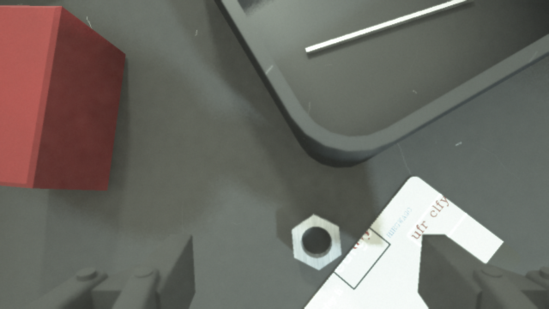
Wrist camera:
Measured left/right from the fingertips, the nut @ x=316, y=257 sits 6 mm right.
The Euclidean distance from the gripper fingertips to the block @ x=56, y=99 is 111 mm.
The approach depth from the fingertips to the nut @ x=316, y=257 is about 18 mm.
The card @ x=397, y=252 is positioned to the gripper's right.
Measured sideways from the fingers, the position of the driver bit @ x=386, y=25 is 38 mm right.
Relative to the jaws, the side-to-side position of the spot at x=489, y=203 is 79 mm right.
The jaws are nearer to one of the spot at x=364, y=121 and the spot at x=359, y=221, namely the spot at x=359, y=221.
